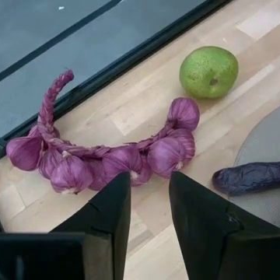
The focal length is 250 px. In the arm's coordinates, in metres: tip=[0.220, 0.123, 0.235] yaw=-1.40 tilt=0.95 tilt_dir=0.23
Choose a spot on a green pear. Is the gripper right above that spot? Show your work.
Green pear: at (208, 71)
Going straight down, the gripper lands at: (147, 267)
Gap right in the picture ≈ 0.094 m
Gap up in the picture ≈ 0.228 m
Picture right, in the arm's axes = (cos(yaw), sin(yaw)) = (cos(-1.40), sin(-1.40)) = (0.170, -0.985)
Picture up, in the arm's axes = (-sin(yaw), cos(yaw)) = (0.985, 0.170)
Move = gap right * picture right + gap up * picture up = 0.094 * (0.170, -0.985) + 0.228 * (0.985, 0.170) = (0.241, -0.054) m
Goal = tip + move = (0.220, 0.123) + (0.241, -0.054) = (0.461, 0.069) m
Length of the move = sqrt(0.241^2 + (-0.054)^2) = 0.247 m
Lined up (within 0.02 m)? 0.247 >= 0.02, so no
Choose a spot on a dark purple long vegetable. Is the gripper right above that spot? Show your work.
Dark purple long vegetable: at (277, 173)
Going straight down, the gripper lands at: (147, 267)
Gap right in the picture ≈ 0.160 m
Gap up in the picture ≈ 0.094 m
Picture right, in the arm's axes = (cos(yaw), sin(yaw)) = (cos(-1.40), sin(-1.40)) = (0.170, -0.985)
Picture up, in the arm's axes = (-sin(yaw), cos(yaw)) = (0.985, 0.170)
Move = gap right * picture right + gap up * picture up = 0.160 * (0.170, -0.985) + 0.094 * (0.985, 0.170) = (0.120, -0.142) m
Goal = tip + move = (0.220, 0.123) + (0.120, -0.142) = (0.340, -0.019) m
Length of the move = sqrt(0.120^2 + (-0.142)^2) = 0.186 m
Lined up (within 0.02 m)? 0.186 >= 0.02, so no
